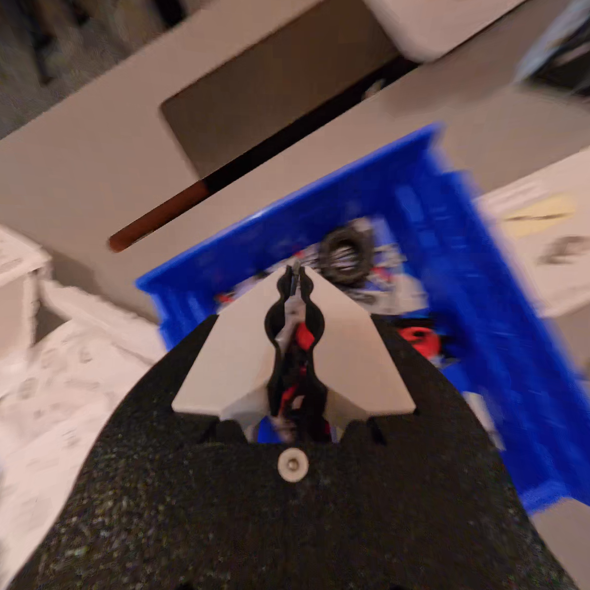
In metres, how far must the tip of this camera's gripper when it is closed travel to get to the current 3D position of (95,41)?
1.603

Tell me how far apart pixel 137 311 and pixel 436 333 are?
0.305 metres

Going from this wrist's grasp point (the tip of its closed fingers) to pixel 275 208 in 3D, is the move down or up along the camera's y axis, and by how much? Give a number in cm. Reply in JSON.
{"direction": "up", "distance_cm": 4.0}

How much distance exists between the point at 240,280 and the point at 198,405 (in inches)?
7.51

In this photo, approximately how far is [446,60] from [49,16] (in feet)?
5.627

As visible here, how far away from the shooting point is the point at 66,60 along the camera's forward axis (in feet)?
3.409

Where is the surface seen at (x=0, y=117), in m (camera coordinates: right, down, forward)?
(-1.241, -0.747, 1.042)

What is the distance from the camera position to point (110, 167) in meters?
0.267

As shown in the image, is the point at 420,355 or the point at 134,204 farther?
the point at 134,204

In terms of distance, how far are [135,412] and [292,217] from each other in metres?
0.147

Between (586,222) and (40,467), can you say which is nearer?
(40,467)

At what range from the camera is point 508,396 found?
0.198 m

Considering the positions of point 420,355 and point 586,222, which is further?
point 586,222

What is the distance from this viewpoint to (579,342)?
243mm

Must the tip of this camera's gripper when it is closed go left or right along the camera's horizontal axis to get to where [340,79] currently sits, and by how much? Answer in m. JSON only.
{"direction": "right", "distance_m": 0.048}

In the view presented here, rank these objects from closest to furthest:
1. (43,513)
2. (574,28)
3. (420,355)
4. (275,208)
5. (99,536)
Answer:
1. (99,536)
2. (420,355)
3. (275,208)
4. (43,513)
5. (574,28)

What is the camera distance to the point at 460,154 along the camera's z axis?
0.825 ft

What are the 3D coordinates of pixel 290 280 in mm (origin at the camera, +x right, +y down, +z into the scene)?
(-2, -8, 130)

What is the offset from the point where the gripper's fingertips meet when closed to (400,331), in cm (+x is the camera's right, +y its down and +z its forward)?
(10.1, 5.0, 8.4)

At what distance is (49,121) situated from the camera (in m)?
0.270

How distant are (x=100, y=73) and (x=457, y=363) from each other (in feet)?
5.228

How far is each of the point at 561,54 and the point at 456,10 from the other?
10.9 centimetres

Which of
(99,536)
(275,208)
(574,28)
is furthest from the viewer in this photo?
(574,28)

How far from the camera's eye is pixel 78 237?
265mm

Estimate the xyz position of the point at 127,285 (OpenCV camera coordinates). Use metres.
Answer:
(-0.177, -0.010, 0.262)

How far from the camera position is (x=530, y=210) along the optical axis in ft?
0.805

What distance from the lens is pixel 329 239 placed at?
0.221m
